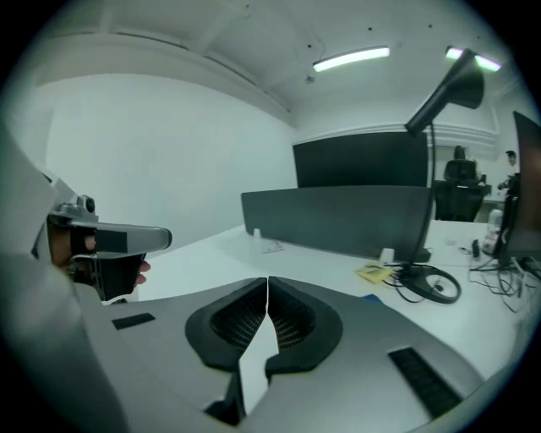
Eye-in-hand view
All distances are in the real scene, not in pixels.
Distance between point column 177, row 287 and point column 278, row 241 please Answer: 45.9 cm.
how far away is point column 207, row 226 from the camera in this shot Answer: 144.1 cm.
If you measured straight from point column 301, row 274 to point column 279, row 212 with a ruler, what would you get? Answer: 28.0 cm.
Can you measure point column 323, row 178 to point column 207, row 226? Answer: 136.3 cm.
